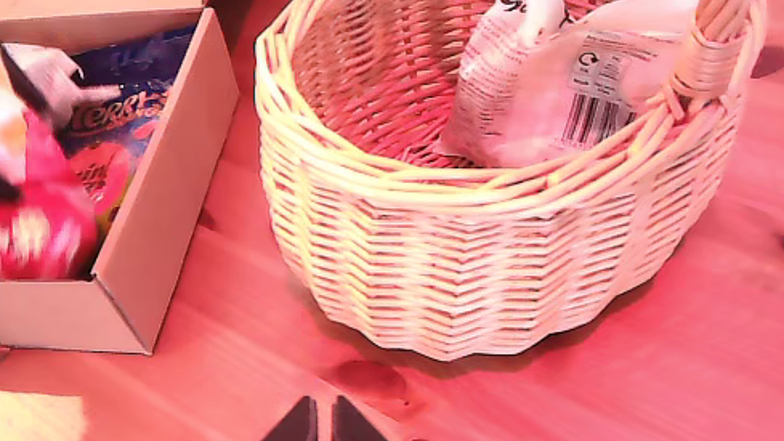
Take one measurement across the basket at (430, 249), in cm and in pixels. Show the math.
True size ≈ 17.6 cm
Edge pixels: (260, 119), (739, 119)
Apparent size = 739 - 260 = 479 px
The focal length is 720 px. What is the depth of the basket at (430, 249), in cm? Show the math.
Depth = focal length · true size / apparent size = 720 · 17.6 / 479 = 26.5 cm
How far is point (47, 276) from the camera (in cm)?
34.6
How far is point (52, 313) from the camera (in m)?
0.337
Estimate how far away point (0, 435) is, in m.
0.348
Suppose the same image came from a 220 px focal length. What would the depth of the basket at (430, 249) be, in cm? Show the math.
Depth = focal length · true size / apparent size = 220 · 17.6 / 479 = 8.1 cm
